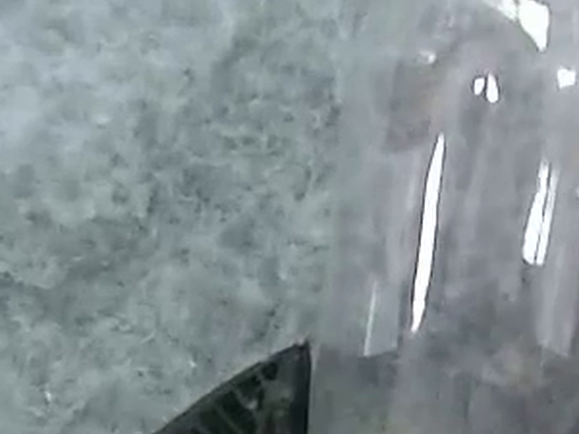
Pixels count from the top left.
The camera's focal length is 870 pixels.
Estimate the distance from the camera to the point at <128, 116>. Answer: 5.5 inches.
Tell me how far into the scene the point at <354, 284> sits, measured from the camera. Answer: 5.1 inches.
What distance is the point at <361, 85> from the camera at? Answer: 5.2 inches.
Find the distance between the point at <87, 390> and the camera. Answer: 5.7 inches.
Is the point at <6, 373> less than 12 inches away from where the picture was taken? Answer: Yep.
